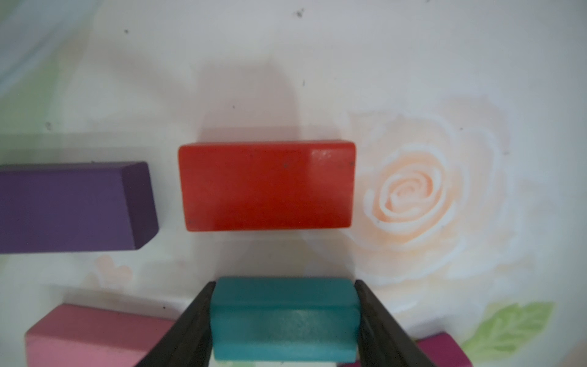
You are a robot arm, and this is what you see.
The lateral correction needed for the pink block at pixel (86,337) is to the left.
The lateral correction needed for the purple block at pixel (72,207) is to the left.
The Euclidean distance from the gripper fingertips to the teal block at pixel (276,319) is 1.6 cm.
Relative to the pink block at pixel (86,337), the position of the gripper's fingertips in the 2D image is higher.
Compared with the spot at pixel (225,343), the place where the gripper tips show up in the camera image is higher.
